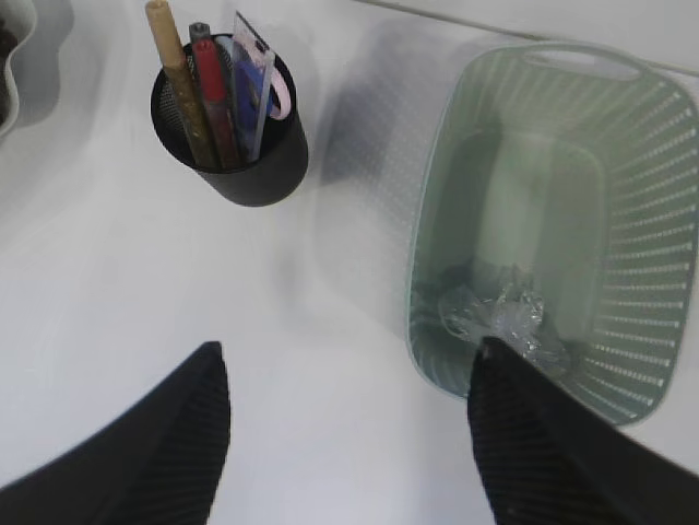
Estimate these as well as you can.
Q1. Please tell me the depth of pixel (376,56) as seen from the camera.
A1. That's 41.6 cm.

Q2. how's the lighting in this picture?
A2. fairly bright with soft shadows

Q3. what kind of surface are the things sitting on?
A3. they're on a plain, smooth white surface.

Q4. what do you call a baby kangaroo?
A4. a joey

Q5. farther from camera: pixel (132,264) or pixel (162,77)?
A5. Pixel (132,264).

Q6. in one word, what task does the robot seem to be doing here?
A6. tidying

